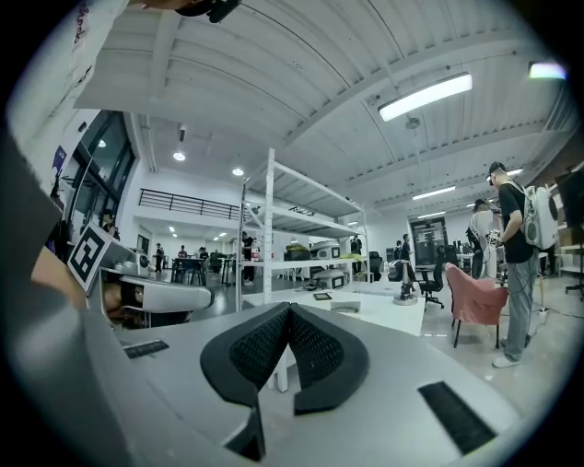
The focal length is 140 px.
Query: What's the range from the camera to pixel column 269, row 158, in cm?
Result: roughly 108.4 cm
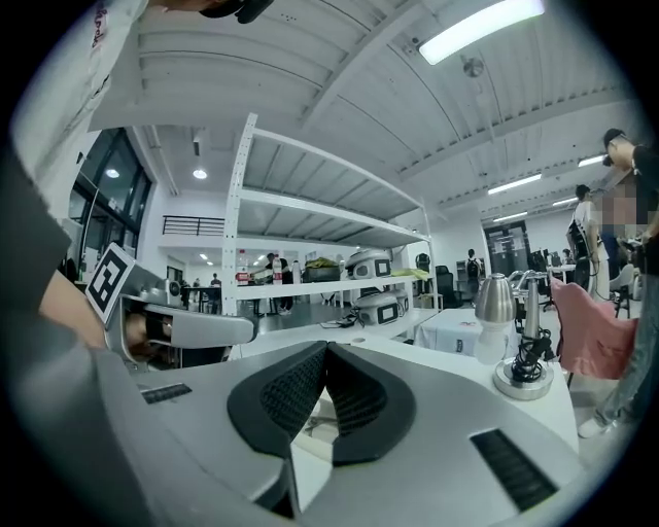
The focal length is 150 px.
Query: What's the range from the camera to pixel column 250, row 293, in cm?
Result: roughly 56.4 cm
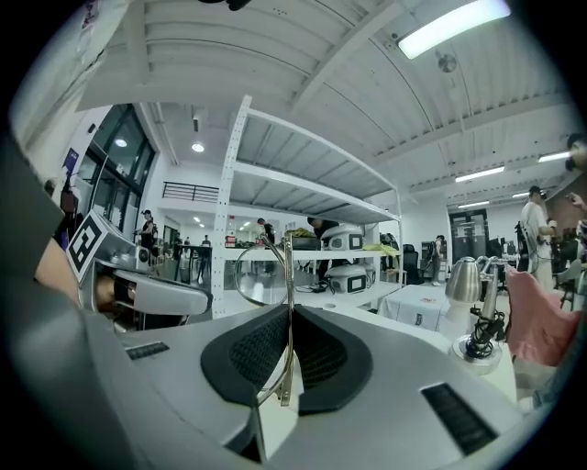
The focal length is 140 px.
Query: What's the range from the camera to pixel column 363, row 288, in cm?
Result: roughly 119.6 cm
